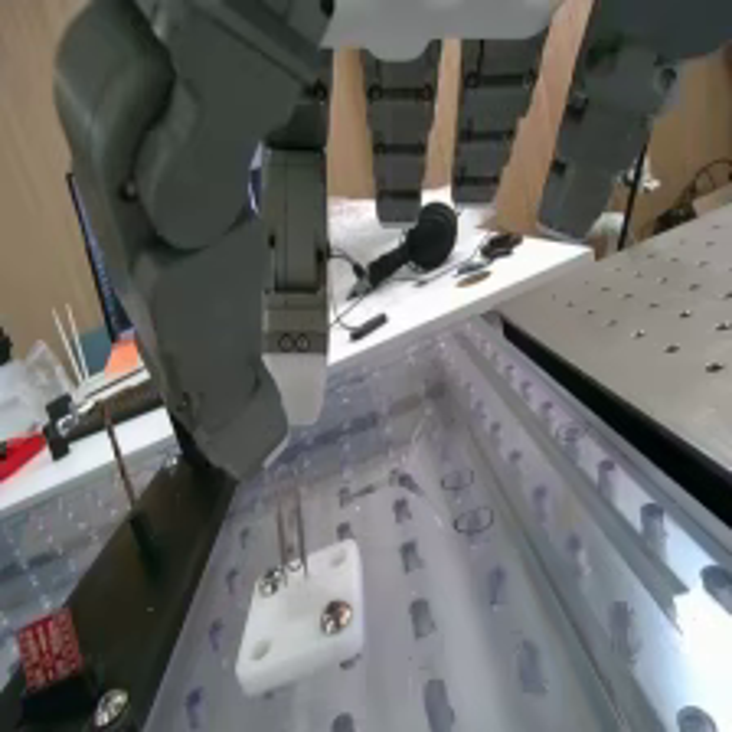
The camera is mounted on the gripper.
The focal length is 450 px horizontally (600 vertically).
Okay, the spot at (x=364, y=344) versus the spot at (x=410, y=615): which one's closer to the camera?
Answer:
spot at (x=410, y=615)
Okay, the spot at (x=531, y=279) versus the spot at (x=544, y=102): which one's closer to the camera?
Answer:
spot at (x=531, y=279)
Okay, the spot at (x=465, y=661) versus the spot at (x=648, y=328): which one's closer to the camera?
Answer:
spot at (x=465, y=661)
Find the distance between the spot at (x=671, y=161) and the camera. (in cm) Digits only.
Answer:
260.2
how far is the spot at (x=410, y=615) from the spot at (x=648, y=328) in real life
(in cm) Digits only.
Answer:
18.1
